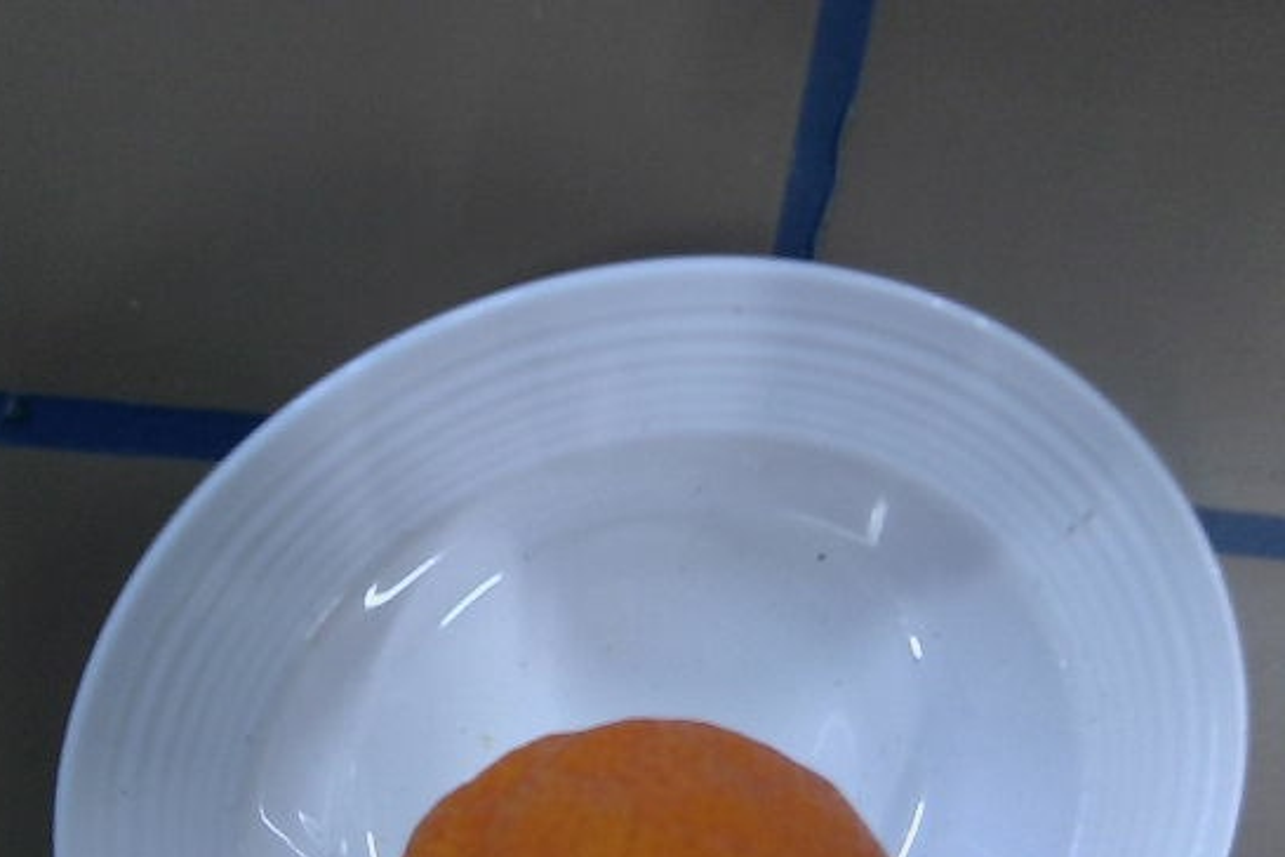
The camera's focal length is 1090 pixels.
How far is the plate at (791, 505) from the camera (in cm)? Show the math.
Physical size ≈ 19.8 cm
Opposite edges: (81, 686), (1232, 621)
Size in pixels = sqrt((1232 - 81)^2 + (686 - 621)^2) = 1153 px
Distance = focal length * physical size / size in pixels = 1090 * 19.8 / 1153 = 18.7 cm
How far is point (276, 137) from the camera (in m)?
0.174
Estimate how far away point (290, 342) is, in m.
0.184
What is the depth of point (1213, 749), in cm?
20.5
